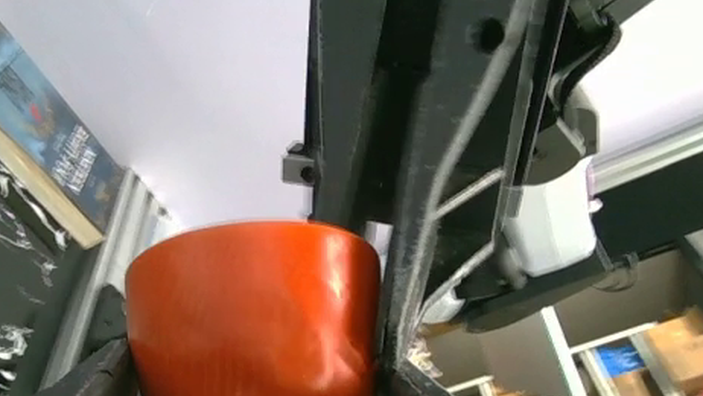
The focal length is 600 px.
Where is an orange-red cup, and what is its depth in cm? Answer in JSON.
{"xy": [251, 316], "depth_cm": 12.0}
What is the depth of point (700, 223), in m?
0.818
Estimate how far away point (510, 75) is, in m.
0.150
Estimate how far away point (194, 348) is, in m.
0.121
